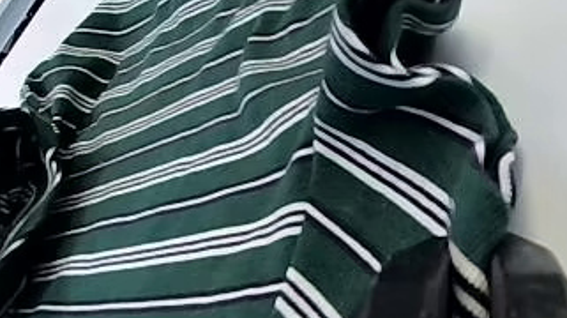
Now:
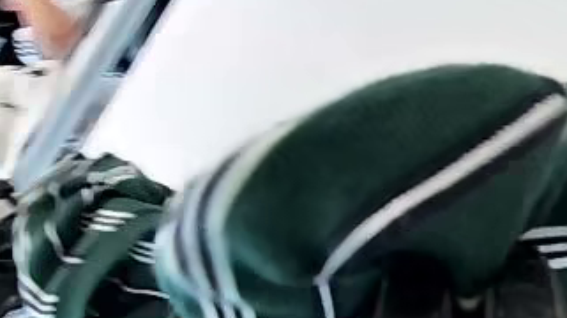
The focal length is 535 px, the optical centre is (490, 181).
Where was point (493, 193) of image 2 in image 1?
moved
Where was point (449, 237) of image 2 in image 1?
moved
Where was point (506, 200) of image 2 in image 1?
moved
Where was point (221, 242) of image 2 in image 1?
moved
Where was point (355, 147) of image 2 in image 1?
moved
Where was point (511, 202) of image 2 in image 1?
moved
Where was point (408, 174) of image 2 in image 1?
moved
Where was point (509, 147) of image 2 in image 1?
moved
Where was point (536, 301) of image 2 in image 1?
on the gripper
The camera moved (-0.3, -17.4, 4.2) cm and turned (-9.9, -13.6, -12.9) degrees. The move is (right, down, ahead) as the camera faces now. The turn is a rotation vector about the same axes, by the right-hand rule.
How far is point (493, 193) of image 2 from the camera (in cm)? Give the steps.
Match in image 1: it moved, so can't triangulate
Depth by eye ≈ 7.2 cm
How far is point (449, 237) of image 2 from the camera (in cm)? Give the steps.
Match in image 1: it moved, so can't triangulate
Depth by eye ≈ 7.1 cm
